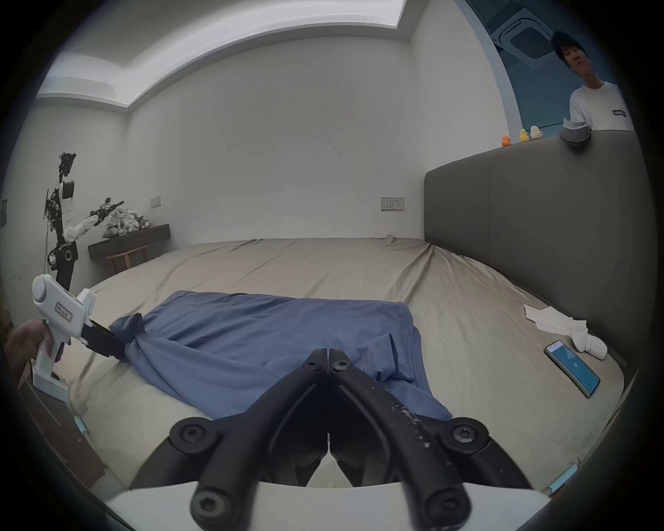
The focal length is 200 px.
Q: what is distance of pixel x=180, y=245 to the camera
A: approximately 58.3 inches
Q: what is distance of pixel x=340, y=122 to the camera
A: approximately 45.9 inches
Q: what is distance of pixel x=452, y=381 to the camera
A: approximately 8.8 inches
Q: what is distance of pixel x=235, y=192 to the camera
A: approximately 52.6 inches
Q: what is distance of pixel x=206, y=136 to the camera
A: approximately 46.7 inches
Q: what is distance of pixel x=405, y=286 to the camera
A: approximately 21.9 inches
